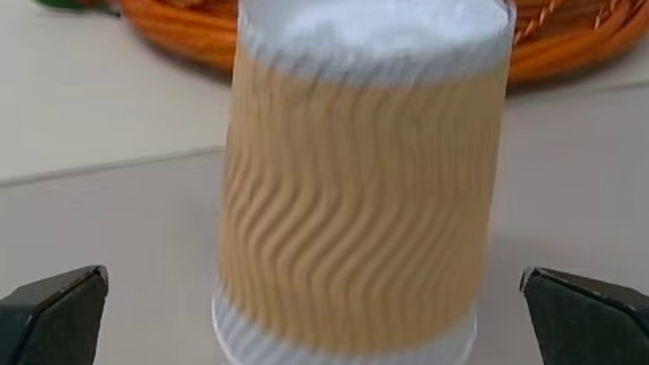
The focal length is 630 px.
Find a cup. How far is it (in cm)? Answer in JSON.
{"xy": [359, 185], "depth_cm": 11.6}
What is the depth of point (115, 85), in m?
0.28
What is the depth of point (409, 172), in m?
0.12
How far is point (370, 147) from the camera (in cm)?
11.2
